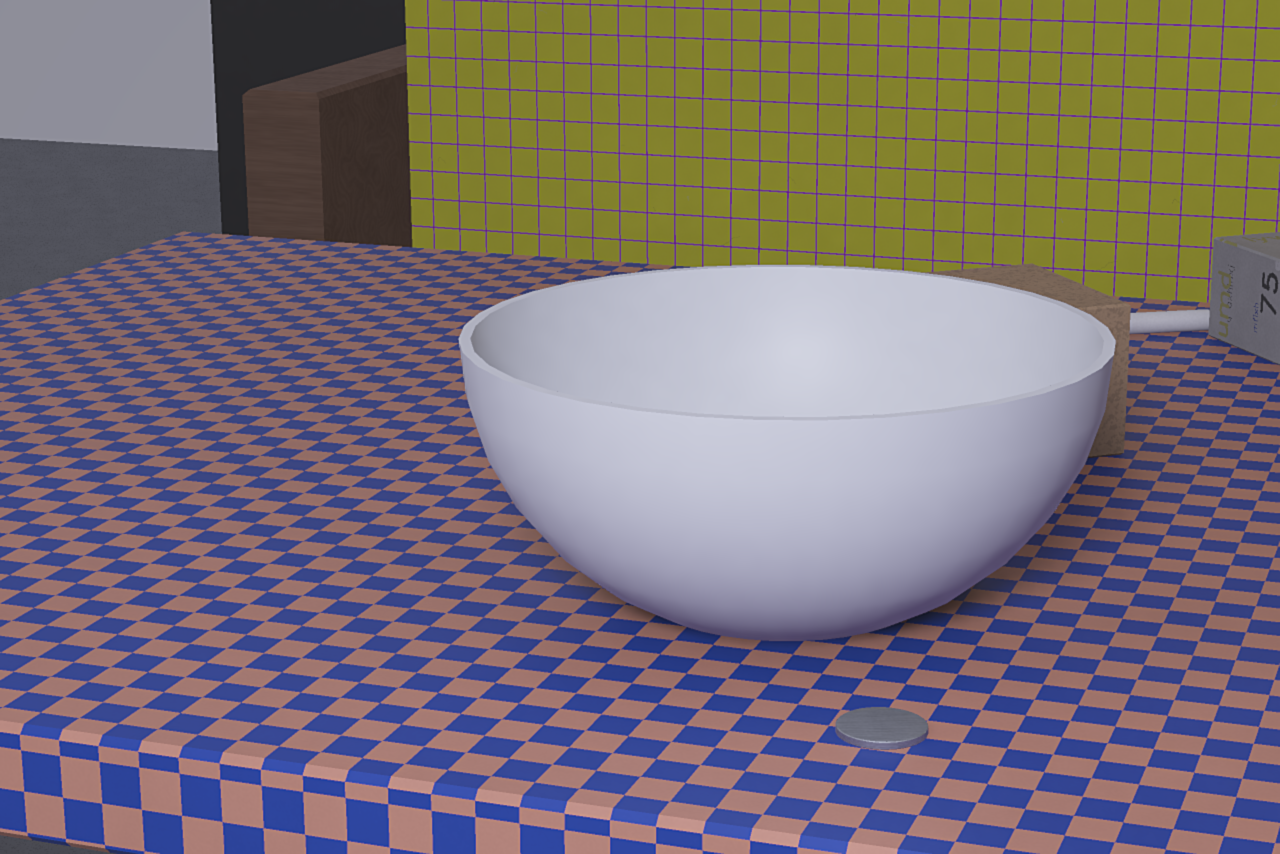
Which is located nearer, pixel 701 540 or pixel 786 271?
pixel 701 540

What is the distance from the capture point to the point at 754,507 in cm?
60.1

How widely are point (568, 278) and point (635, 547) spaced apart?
46.2cm

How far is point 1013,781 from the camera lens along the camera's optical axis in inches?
22.44

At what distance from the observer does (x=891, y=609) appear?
637mm

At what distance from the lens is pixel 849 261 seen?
4.458 feet

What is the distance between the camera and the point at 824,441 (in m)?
0.592

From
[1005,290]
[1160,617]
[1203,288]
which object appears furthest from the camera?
[1203,288]

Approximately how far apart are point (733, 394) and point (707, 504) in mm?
151

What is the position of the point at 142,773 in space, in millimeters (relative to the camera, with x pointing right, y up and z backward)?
(-116, -80, -595)

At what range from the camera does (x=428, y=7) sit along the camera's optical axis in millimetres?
1403

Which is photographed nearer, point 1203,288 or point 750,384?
point 750,384

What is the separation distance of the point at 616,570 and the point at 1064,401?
0.117m

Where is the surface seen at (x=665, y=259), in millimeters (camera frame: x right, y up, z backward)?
(14, 91, -1394)

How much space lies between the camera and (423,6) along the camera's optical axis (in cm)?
140.4

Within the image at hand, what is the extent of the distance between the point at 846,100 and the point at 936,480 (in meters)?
0.757

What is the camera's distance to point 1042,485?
628 millimetres
